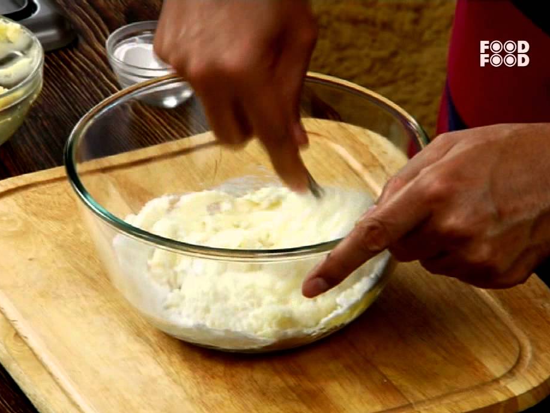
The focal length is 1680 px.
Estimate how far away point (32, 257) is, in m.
1.20
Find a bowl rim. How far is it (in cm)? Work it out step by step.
Position in the image: (196, 247)
Endpoints: (72, 186), (426, 142)
Size in the image = √((426 − 72)² + (186 − 142)²) = 357 px
Real size ≈ 23.0 cm
Depth = focal length × real size ÷ size in the image = 1680 × 23.0 ÷ 357 = 108.2 cm
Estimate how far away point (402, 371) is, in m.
1.11
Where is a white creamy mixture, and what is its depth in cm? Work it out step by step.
Position in the image: (244, 284)
Endpoints: (126, 272), (382, 255)
Size in the image = √((382 − 126)² + (272 − 255)²) = 257 px
Real size ≈ 16.9 cm
Depth = focal length × real size ÷ size in the image = 1680 × 16.9 ÷ 257 = 110.5 cm
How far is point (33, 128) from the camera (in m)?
1.36
